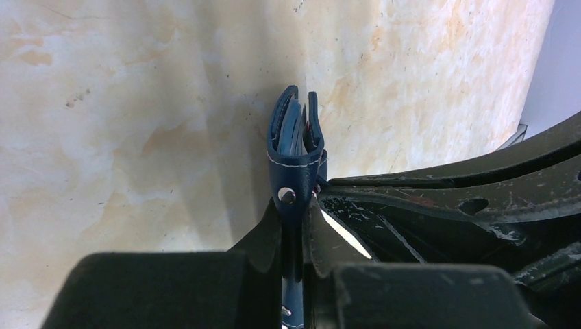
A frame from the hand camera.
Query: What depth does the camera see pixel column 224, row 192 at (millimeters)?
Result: 155
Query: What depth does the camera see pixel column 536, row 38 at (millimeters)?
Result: 490
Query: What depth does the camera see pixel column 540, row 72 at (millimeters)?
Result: 575
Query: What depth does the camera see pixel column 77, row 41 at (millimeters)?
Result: 97
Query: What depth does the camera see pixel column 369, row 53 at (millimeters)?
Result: 202
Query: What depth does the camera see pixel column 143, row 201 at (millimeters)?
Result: 128
